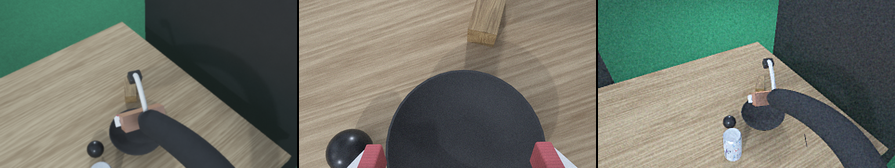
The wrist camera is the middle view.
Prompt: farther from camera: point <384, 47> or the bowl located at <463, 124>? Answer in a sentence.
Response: When point <384, 47> and the bowl located at <463, 124> are compared by camera distance, the farther is point <384, 47>.

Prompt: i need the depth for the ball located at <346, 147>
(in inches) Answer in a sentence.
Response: Seen from the camera, the ball located at <346, 147> lies at a depth of 9.5 inches.

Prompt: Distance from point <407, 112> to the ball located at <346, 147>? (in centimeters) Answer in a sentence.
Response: The Euclidean distance from the ball located at <346, 147> to point <407, 112> measures 8.3 centimeters.

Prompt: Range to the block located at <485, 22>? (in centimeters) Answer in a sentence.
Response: The estimated depth of the block located at <485, 22> from the camera is 29.7 centimeters.

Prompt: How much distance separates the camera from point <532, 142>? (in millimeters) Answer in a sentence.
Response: Point <532, 142> is at a depth of 249 millimeters.

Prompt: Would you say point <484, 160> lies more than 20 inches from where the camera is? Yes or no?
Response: No

